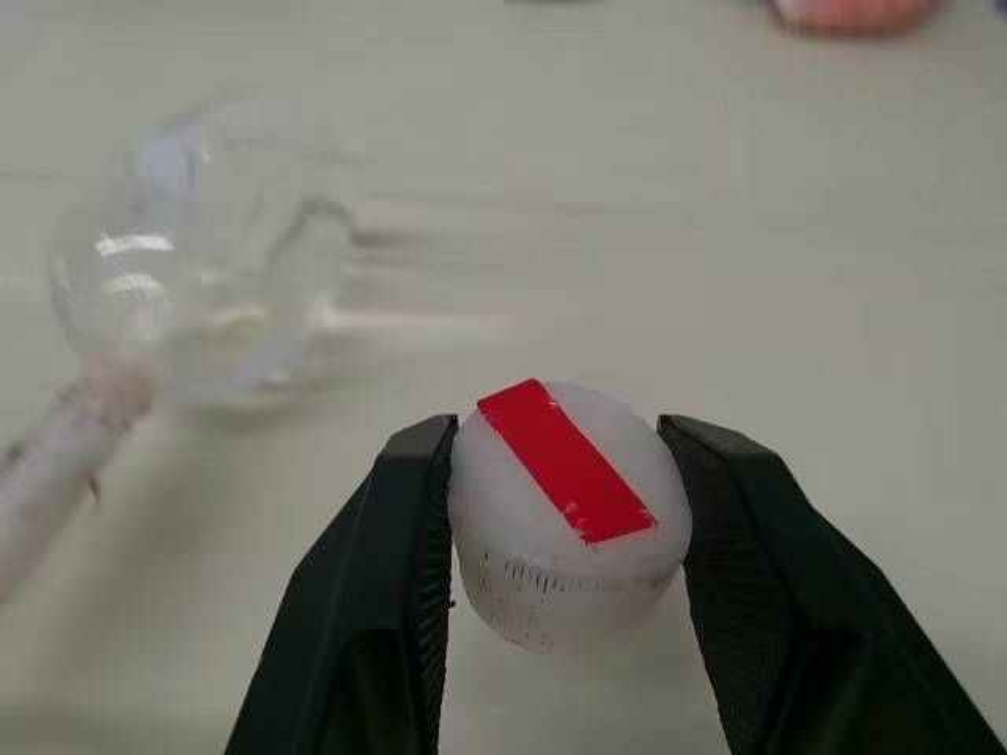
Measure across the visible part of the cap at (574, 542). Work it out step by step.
Real size ≈ 3.6 cm
Endpoints: (546, 385), (593, 643)
Size in the image = √((593 - 546)² + (643 - 385)²) = 262 px
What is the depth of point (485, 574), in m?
0.080
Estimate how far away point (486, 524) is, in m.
0.078
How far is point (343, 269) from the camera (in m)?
0.218
